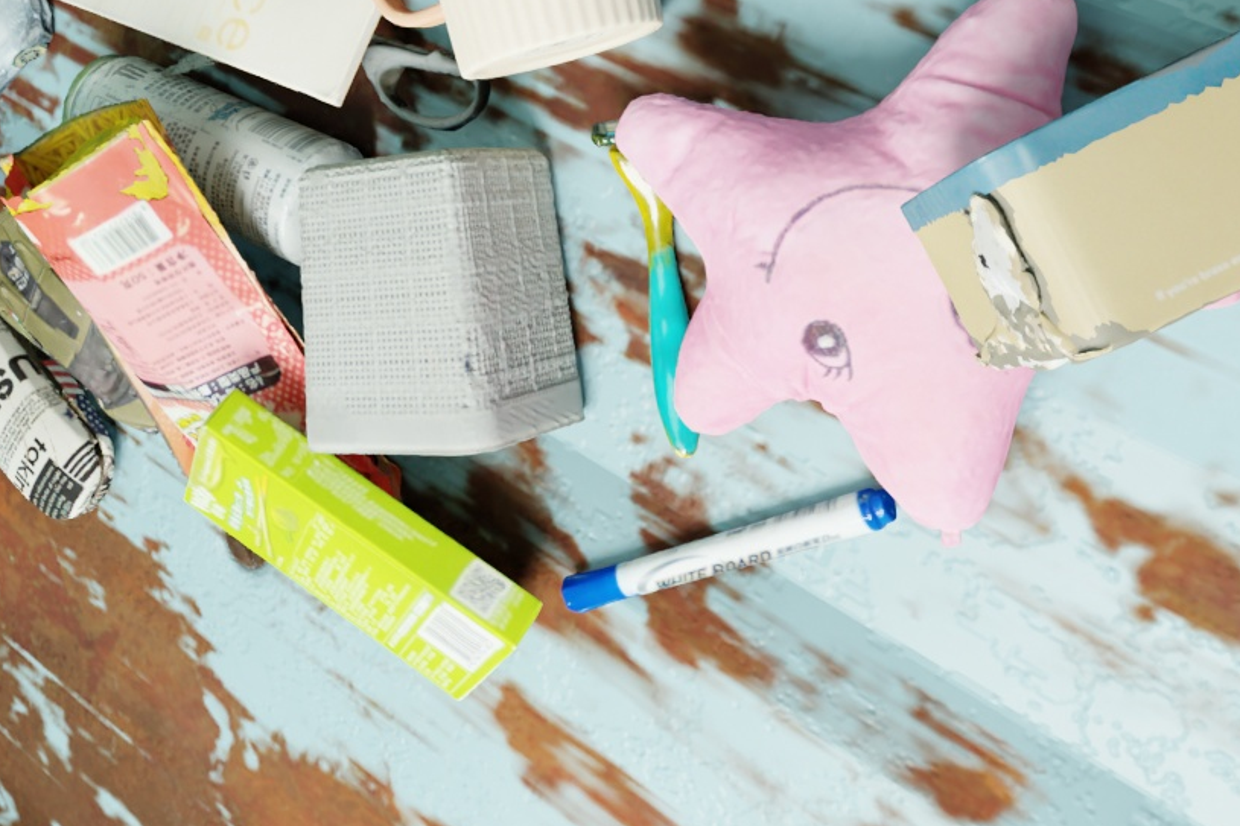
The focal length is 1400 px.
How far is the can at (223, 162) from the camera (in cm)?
64.2
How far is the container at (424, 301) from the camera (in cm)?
56.5
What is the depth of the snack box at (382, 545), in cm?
59.8
